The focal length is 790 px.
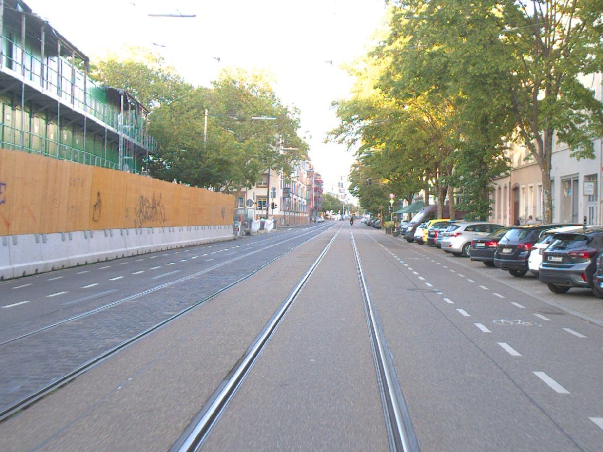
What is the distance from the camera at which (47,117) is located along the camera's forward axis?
122 feet

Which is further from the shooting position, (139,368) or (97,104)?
(97,104)

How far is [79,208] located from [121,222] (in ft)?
14.6

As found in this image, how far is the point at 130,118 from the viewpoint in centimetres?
5227

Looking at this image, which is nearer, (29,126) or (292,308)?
(292,308)

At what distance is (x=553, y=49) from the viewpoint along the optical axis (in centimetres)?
2310

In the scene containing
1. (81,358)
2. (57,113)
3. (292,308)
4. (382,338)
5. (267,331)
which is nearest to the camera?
(81,358)

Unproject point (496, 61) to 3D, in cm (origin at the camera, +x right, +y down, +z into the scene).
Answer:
(556, -448, 2201)

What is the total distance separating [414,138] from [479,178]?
33.4 feet

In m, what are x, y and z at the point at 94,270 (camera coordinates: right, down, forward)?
(-6.24, 1.27, 24.50)

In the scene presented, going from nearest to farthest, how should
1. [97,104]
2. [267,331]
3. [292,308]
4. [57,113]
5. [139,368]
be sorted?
[139,368] < [267,331] < [292,308] < [57,113] < [97,104]

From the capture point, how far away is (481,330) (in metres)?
11.3

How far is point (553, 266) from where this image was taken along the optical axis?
1689 centimetres

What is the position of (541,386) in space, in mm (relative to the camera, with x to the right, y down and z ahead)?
(2328, 1492, 7493)

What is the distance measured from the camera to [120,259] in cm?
2899

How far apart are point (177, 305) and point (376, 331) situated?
462 cm

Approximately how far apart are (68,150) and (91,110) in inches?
205

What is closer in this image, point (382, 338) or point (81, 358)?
point (81, 358)

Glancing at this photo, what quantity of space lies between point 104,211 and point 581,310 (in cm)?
1753

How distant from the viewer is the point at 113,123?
52.2 meters

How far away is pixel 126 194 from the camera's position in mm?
29807

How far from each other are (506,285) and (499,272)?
4.05 metres

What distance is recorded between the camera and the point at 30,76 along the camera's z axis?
34.6m
